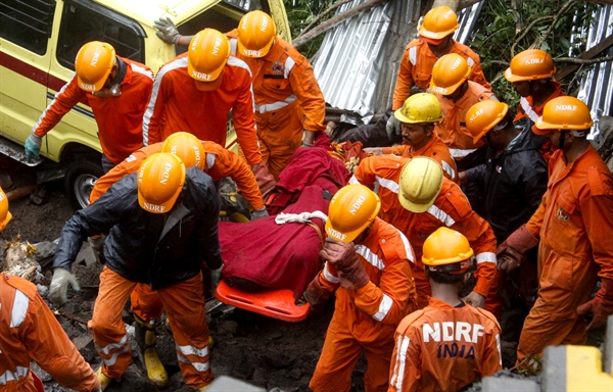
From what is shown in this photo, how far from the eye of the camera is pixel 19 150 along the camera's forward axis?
284 inches

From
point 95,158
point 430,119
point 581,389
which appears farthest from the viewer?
point 95,158

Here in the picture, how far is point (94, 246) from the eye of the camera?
6.16 m

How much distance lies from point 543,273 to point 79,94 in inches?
147

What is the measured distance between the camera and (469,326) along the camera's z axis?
385 centimetres

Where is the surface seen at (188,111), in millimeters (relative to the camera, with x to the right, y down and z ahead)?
(-913, -652, 5883)

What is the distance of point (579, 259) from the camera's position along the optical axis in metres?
4.66

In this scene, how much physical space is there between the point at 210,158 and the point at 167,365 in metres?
1.63

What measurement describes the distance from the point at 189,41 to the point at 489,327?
3.50 metres

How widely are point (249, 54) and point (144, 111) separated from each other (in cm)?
98

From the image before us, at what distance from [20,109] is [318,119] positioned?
2.77 metres

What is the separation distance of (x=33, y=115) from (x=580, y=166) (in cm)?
479

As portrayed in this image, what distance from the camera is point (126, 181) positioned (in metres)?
4.57

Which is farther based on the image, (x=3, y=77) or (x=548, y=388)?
(x=3, y=77)

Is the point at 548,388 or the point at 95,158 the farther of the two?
the point at 95,158

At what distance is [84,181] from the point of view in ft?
23.1

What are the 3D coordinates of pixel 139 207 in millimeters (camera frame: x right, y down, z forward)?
(-991, 70, 4508)

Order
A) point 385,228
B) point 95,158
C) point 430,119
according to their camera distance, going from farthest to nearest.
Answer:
point 95,158 > point 430,119 > point 385,228

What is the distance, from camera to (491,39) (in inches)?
314

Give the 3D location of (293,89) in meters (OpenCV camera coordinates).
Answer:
(-0.11, -0.92, 6.53)

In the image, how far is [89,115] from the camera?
6590 mm

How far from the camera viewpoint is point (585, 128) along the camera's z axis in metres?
4.62

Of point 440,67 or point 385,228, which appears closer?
point 385,228
